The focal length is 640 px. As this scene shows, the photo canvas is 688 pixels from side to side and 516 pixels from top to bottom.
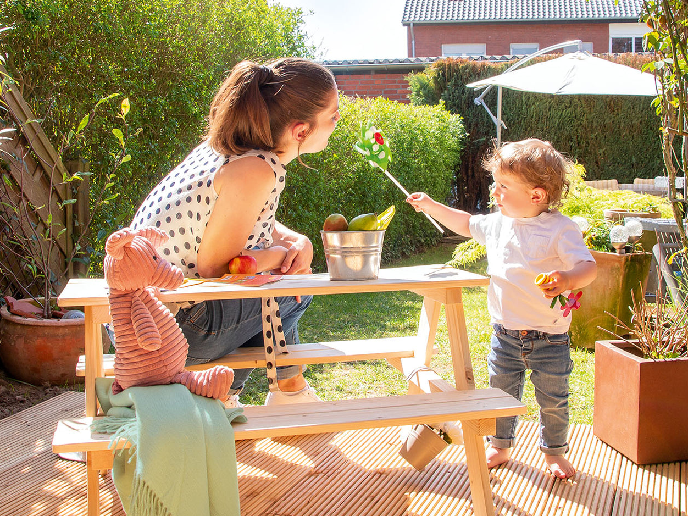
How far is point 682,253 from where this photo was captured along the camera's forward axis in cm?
349

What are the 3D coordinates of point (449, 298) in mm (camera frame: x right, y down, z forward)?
(348, 132, 2111)

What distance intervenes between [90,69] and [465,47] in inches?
786

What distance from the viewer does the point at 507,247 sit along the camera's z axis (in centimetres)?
240

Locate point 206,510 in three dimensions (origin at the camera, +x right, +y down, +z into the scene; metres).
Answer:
(-0.34, 0.62, 1.58)

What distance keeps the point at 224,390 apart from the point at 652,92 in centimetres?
699

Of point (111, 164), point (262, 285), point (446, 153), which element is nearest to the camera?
point (262, 285)

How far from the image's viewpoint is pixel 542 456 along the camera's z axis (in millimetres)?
2508

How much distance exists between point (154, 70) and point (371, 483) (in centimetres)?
366

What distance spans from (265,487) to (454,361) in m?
0.82

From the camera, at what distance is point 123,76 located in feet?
15.1

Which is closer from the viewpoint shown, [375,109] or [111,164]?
[111,164]

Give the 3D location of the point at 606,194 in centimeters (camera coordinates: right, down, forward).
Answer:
(240, -58, 582)

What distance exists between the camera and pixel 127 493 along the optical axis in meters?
1.66

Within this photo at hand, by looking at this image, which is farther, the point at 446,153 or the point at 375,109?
the point at 446,153

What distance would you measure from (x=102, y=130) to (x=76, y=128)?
171mm

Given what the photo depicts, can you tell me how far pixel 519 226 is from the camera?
2389 mm

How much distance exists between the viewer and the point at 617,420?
2.49 m

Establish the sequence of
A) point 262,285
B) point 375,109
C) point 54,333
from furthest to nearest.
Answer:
point 375,109
point 54,333
point 262,285

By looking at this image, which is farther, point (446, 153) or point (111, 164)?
point (446, 153)

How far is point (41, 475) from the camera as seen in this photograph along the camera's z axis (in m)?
2.39

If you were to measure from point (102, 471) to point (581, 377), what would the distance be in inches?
97.0

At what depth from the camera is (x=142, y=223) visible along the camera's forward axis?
6.95 ft
